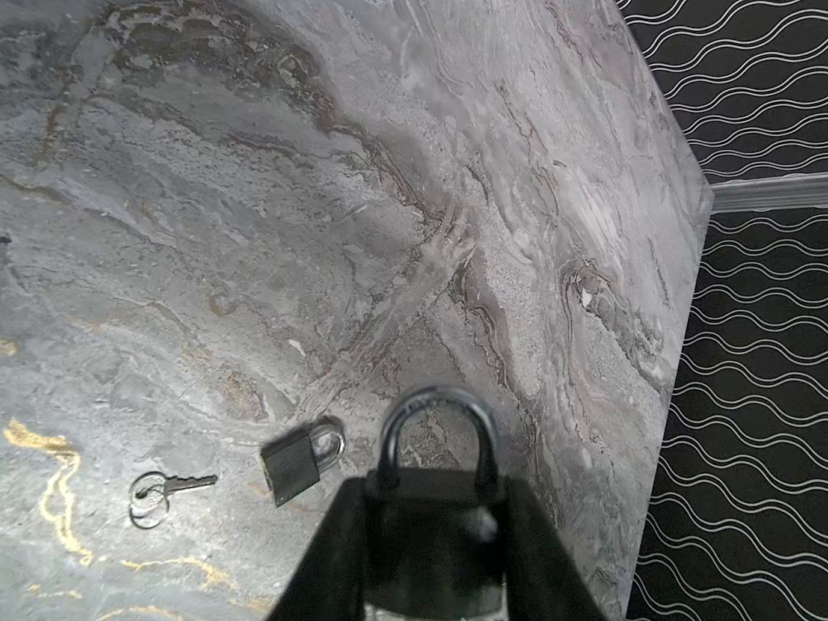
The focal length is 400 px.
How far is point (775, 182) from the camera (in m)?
0.674
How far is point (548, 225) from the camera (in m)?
0.411
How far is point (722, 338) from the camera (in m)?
0.658
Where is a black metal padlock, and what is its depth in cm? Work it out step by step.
Location: (434, 513)
Endpoints: (364, 502), (504, 502)
Apparent size = 504 - 364 = 140 px
True size ≈ 2.8 cm
Depth = focal length · true size / apparent size = 400 · 2.8 / 140 = 8.0 cm
